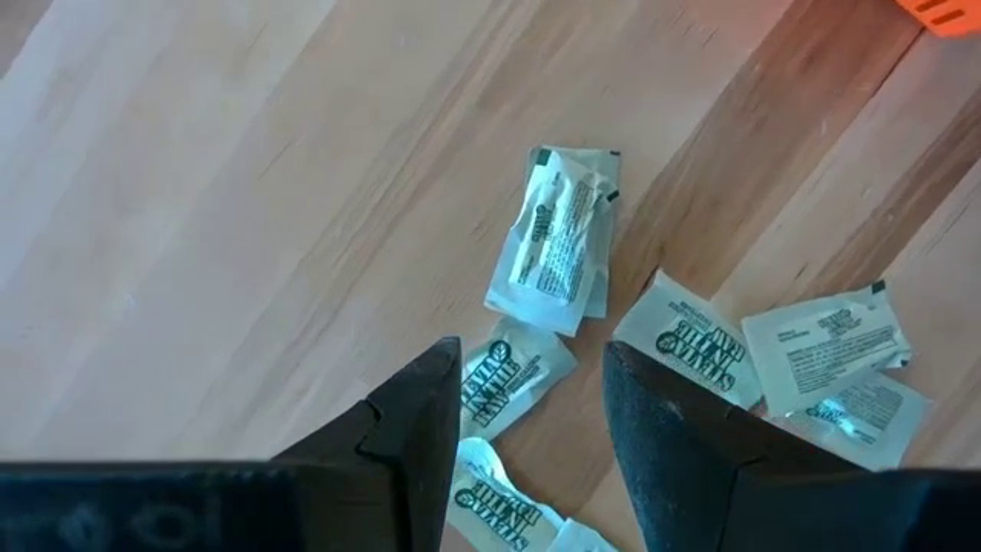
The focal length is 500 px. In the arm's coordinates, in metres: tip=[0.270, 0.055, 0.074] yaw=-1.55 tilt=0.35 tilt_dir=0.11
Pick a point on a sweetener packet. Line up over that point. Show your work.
Sweetener packet: pixel (549, 273)
Going straight down, the gripper lands at: (529, 332)
Error right in the picture ≈ 0.006 m
Error up in the picture ≈ 0.022 m
Picture right, in the arm's axes = (cos(yaw), sin(yaw)) = (cos(-1.55), sin(-1.55)) = (0.021, -1.000)
Picture up, in the arm's axes = (-sin(yaw), cos(yaw)) = (1.000, 0.021)
Move = error right × picture right + error up × picture up = 0.006 × (0.021, -1.000) + 0.022 × (1.000, 0.021) = (0.022, -0.006) m
Goal = tip + move = (0.270, 0.055) + (0.022, -0.006) = (0.292, 0.049) m
Distance to move = √(0.022² + (-0.006)²) = 0.023 m
Lined up before the move (within 0.02 m)? 0.023 ≥ 0.02, so no
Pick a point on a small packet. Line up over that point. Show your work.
Small packet: pixel (523, 361)
Going straight down, the gripper lands at: (529, 332)
Error right in the picture ≈ -0.002 m
Error up in the picture ≈ -0.011 m
Picture right, in the arm's axes = (cos(yaw), sin(yaw)) = (cos(-1.55), sin(-1.55)) = (0.021, -1.000)
Picture up, in the arm's axes = (-sin(yaw), cos(yaw)) = (1.000, 0.021)
Move = error right × picture right + error up × picture up = -0.002 × (0.021, -1.000) + (-0.011) × (1.000, 0.021) = (-0.011, 0.002) m
Goal = tip + move = (0.270, 0.055) + (-0.011, 0.002) = (0.259, 0.057) m
Distance to move = √((-0.011)² + 0.002²) = 0.011 m
Lined up before the move (within 0.02 m)? 0.011 < 0.02, so yes
